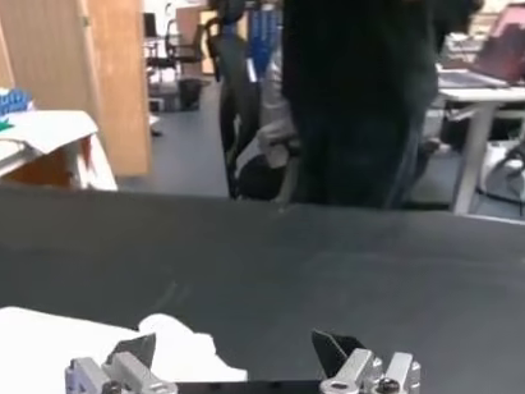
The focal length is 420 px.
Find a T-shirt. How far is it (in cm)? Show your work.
Position in the image: (359, 42)
Edges: (285, 56), (434, 56)
Span in pixels = 434 − 285 = 149 px
Actual span ≈ 31.6 cm
Depth = focal length × actual span / span in pixels = 420 × 31.6 / 149 = 89.1 cm
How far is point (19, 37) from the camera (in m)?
2.15
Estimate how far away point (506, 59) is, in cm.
136.7
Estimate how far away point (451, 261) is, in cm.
45.2
